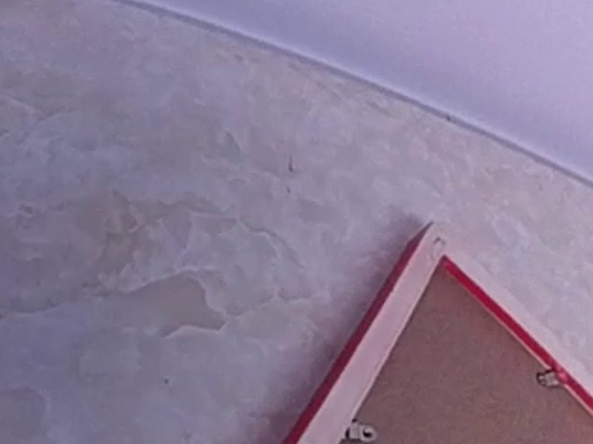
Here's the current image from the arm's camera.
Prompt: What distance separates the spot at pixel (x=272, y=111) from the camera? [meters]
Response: 0.381 m.

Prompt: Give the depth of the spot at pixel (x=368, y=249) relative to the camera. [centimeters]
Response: 35.7 cm.

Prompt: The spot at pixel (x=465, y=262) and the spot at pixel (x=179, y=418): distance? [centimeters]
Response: 20.1 cm.

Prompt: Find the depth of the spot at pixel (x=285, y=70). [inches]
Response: 16.1 in.

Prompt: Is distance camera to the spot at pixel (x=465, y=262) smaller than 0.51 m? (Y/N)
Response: Y.

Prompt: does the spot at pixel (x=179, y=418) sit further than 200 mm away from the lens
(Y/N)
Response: Y.

